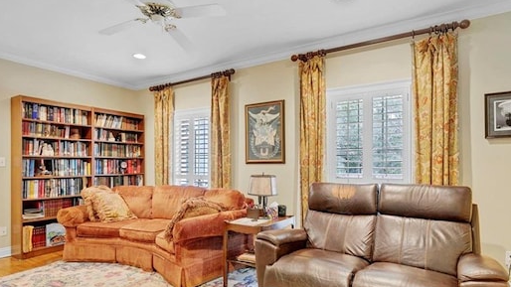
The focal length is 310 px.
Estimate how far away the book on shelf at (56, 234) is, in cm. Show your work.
Edge pixels: (55, 222), (55, 246)
Actual size ~ 33.5 cm
Size in the image = 246 - 222 = 24 px
Depth = focal length * actual size / size in the image = 310 * 33.5 / 24 = 432.7 cm
